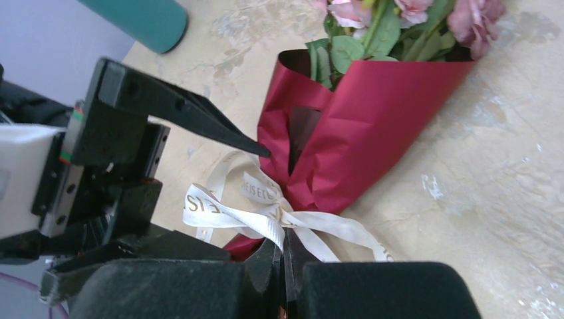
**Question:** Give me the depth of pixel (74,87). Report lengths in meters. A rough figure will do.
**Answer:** about 0.61 meters

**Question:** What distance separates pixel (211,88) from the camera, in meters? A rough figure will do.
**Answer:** about 0.44 meters

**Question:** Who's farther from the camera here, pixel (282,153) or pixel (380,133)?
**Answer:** pixel (282,153)

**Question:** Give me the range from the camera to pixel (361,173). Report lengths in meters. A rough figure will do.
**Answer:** about 0.25 meters

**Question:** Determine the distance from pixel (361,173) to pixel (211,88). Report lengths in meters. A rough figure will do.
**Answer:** about 0.29 meters

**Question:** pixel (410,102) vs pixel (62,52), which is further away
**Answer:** pixel (62,52)

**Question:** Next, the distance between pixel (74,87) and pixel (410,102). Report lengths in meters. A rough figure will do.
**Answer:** about 0.69 meters

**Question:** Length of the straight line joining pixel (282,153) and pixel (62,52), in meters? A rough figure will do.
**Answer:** about 0.57 meters

